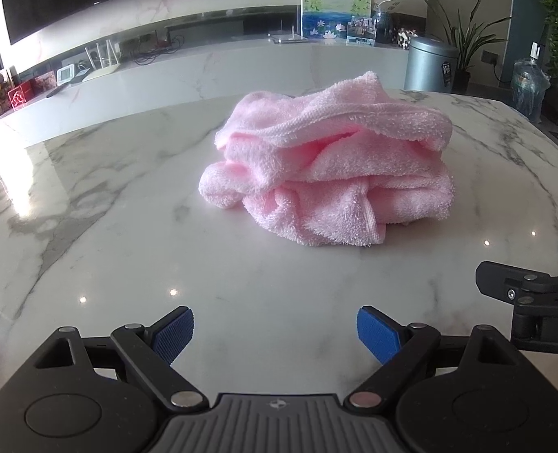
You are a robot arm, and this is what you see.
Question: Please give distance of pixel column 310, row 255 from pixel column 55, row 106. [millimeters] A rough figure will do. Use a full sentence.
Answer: Going straight from pixel column 310, row 255 to pixel column 55, row 106 covers 1576 millimetres.

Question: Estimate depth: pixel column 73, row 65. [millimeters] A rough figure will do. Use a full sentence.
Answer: The distance from the camera to pixel column 73, row 65 is 1167 millimetres.

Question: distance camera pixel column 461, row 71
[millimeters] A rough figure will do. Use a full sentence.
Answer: The distance from the camera to pixel column 461, row 71 is 1268 millimetres.

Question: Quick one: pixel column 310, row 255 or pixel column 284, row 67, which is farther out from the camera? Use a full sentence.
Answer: Out of pixel column 284, row 67 and pixel column 310, row 255, the one further from the camera is pixel column 284, row 67.

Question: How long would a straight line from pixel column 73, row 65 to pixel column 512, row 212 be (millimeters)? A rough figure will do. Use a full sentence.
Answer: The distance from pixel column 73, row 65 to pixel column 512, row 212 is 1817 millimetres.

